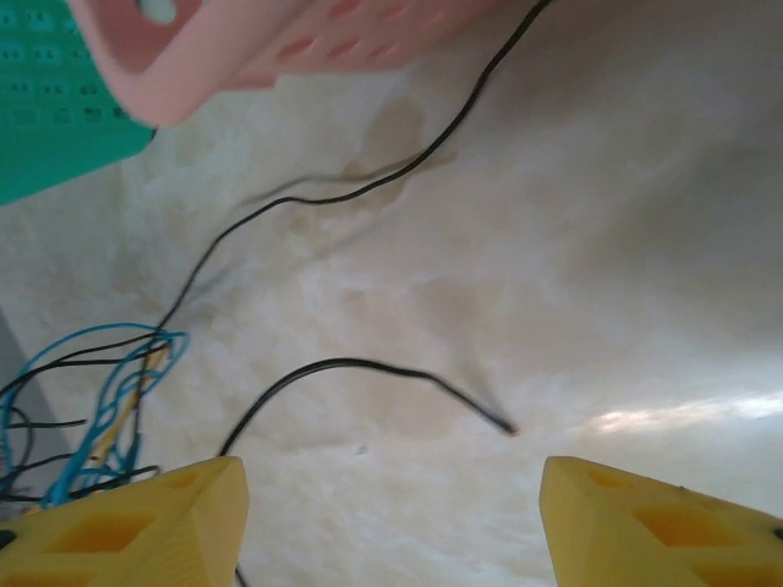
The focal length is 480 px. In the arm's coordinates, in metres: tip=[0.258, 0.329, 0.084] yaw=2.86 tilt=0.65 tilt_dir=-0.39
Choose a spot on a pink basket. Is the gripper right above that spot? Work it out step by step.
Pink basket: pixel (162, 70)
Where the gripper would land: (536, 340)
Offset right in the image ≈ -0.039 m
Offset up in the image ≈ 0.074 m
Image right, in the arm's axes = (cos(yaw), sin(yaw)) = (cos(2.86), sin(2.86)) = (-0.961, 0.278)
Image up, in the arm's axes = (-sin(yaw), cos(yaw)) = (-0.278, -0.961)
Move = offset right × image right + offset up × image up = -0.039 × (-0.961, 0.278) + 0.074 × (-0.278, -0.961) = (0.017, -0.082) m
Goal = tip + move = (0.258, 0.329) + (0.017, -0.082) = (0.275, 0.247) m
Distance to move = √(0.017² + (-0.082)²) = 0.084 m
Lined up (within 0.02 m)? 0.084 ≥ 0.02, so no
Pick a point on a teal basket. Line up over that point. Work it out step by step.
Teal basket: pixel (64, 127)
Where the gripper would land: (536, 340)
Offset right in the image ≈ -0.175 m
Offset up in the image ≈ 0.061 m
Image right, in the arm's axes = (cos(yaw), sin(yaw)) = (cos(2.86), sin(2.86)) = (-0.961, 0.278)
Image up, in the arm's axes = (-sin(yaw), cos(yaw)) = (-0.278, -0.961)
Move = offset right × image right + offset up × image up = -0.175 × (-0.961, 0.278) + 0.061 × (-0.278, -0.961) = (0.151, -0.107) m
Goal = tip + move = (0.258, 0.329) + (0.151, -0.107) = (0.409, 0.222) m
Distance to move = √(0.151² + (-0.107)²) = 0.185 m
Lined up already (within 0.02 m)? 0.185 ≥ 0.02, so no
